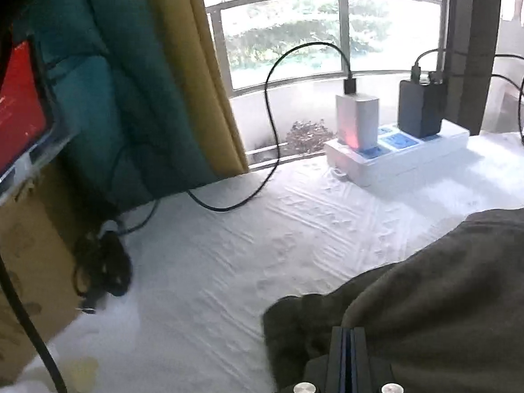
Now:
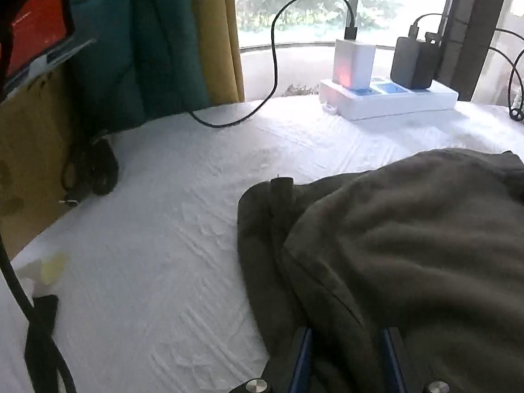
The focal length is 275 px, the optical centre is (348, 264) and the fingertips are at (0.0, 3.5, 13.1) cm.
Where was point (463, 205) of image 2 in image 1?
[499, 283]
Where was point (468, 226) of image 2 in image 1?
[505, 307]
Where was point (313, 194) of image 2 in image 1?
[342, 302]
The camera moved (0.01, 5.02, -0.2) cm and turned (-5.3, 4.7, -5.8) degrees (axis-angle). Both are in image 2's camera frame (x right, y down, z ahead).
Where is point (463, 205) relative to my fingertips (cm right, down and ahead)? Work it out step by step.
Match in image 1: (499, 283)
Lens distortion: too large to triangulate
Depth ≈ 17.7 cm
Right of the camera ≈ 8.1 cm
Down from the camera ≈ -4.1 cm
From the fingertips = (right, down, depth) − fingertips = (8.1, -4.1, 17.7) − (0.0, 3.5, 13.1) = (8.1, -7.6, 4.6) cm
If I closed now, would that point be between the fingertips? no
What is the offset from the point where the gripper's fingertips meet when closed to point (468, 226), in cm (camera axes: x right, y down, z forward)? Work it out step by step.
Match in image 1: (505, 307)
Lens distortion: too large to triangulate
Depth ≈ 16.5 cm
Right of the camera ≈ 7.8 cm
Down from the camera ≈ -2.4 cm
From the fingertips = (right, down, depth) − fingertips = (7.8, -2.4, 16.5) − (0.0, 3.5, 13.1) = (7.8, -5.9, 3.4) cm
If I closed now, would that point be between the fingertips? no
